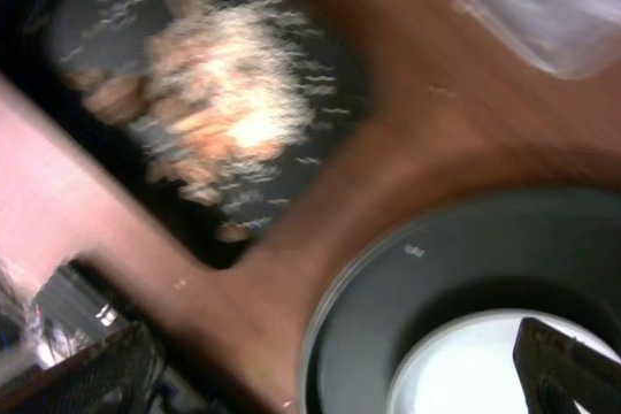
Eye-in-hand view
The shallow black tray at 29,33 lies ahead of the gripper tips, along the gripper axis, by 263 mm.
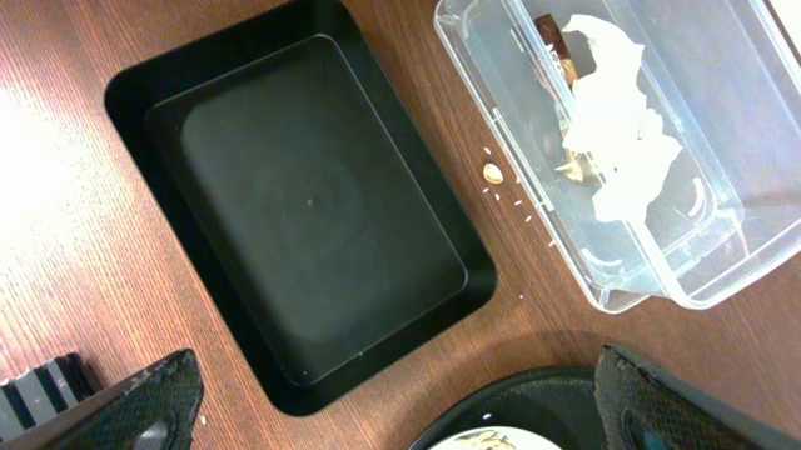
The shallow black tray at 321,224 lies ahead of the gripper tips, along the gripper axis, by 225 mm.
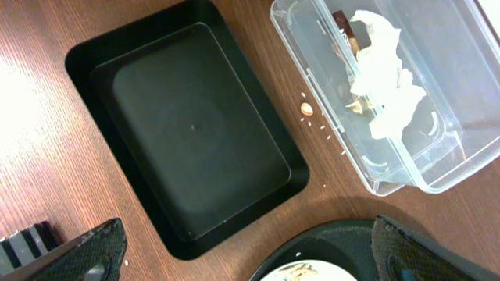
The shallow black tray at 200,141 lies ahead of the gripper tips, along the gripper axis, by 225 mm.
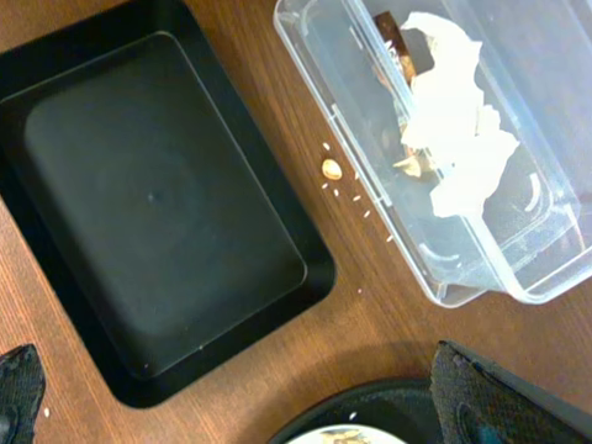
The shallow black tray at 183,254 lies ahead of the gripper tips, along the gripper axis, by 213 mm.
